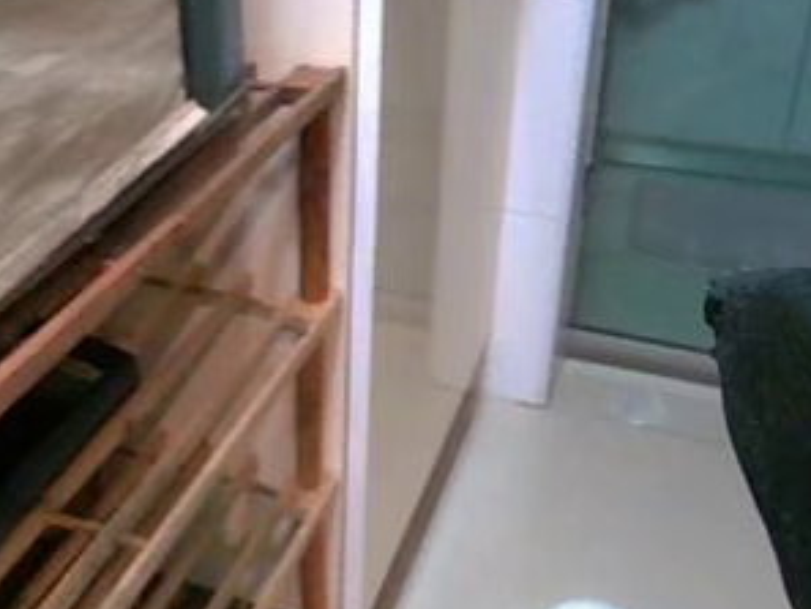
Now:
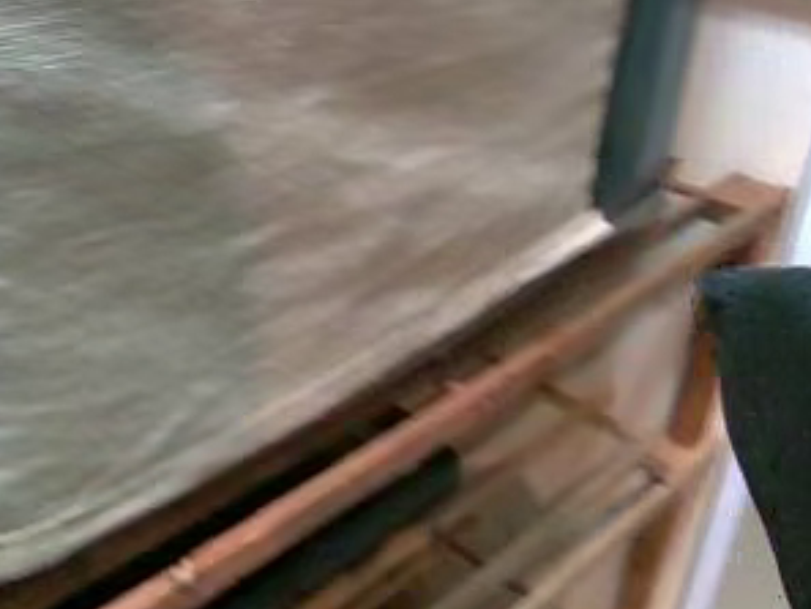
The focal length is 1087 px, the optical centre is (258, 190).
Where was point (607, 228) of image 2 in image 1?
[205, 115]
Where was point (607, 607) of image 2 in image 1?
[291, 465]
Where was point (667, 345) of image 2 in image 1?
[285, 220]
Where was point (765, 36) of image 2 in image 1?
out of view
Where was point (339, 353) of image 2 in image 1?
[9, 240]
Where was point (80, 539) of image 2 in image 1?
out of view
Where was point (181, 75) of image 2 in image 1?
out of view
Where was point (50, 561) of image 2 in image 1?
out of view
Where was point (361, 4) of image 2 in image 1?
out of view
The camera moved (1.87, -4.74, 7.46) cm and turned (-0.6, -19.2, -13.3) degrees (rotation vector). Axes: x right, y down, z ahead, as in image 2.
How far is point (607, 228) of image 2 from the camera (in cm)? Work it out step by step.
Match in image 1: (205, 115)
Lens distortion: small
Corrected for the turn = (205, 115) rotated by (0.6, 19.2, 13.3) degrees = (596, 133)
Disparity in y = 133 − 228 = -95 px
Pixels from centre = 133 − 190 = -57 px
Depth = (focal length × move down − pixels from centre × move ahead) ÷ disparity = (1087 × (-4.74) − (-57) × 7.46) ÷ (-95) = (-5152.38 − (-425.22)) ÷ (-95) = -4727.16 ÷ (-95) = 49.8 cm
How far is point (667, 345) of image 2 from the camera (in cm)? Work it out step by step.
Match in image 1: (285, 220)
Lens distortion: small
Corrected for the turn = (285, 220) rotated by (0.6, 19.2, 13.3) degrees = (656, 260)
Disparity in y = 260 − 345 = -85 px
Pixels from centre = 260 − 190 = 70 px
Depth = (focal length × move down − pixels from centre × move ahead) ÷ disparity = (1087 × (-4.74) − 70 × 7.46) ÷ (-85) = (-5152.38 − 522.2) ÷ (-85) = -5674.58 ÷ (-85) = 66.8 cm
